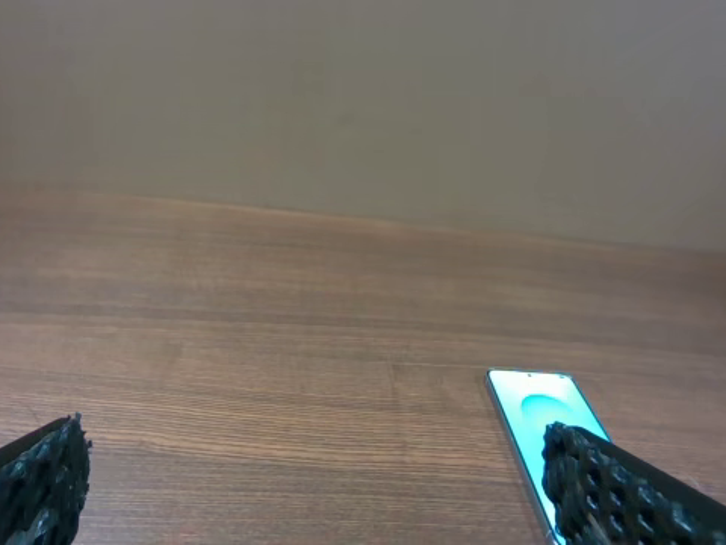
farther from lens, pixel <173, 445> or pixel <693, 129> - pixel <693, 129>
nearest pick (pixel <392, 196>, pixel <182, 52>) - pixel <182, 52>
camera depth of pixel <259, 202> - 623mm
pixel <86, 355> depth from viewpoint - 344mm
pixel <257, 516> camera range - 261mm
real distance pixel <259, 202> to pixel <392, 196> - 171mm
